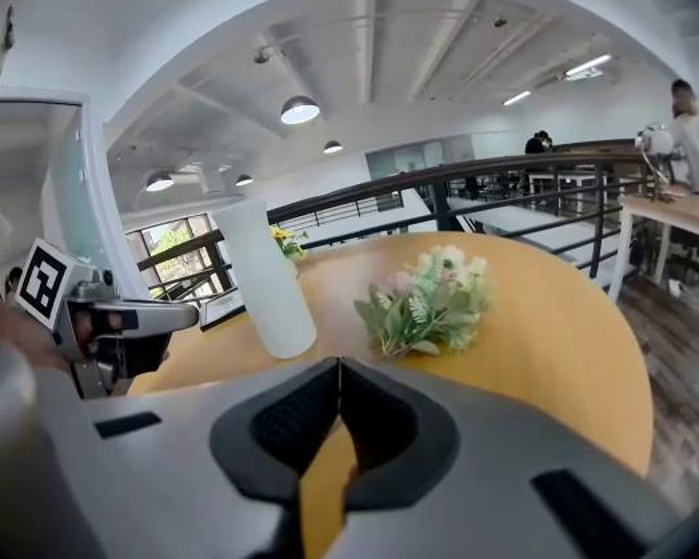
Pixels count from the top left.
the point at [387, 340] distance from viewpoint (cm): 24
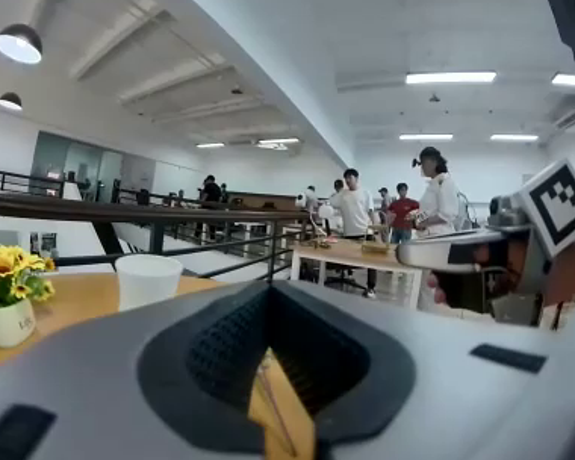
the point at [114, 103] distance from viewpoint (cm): 412
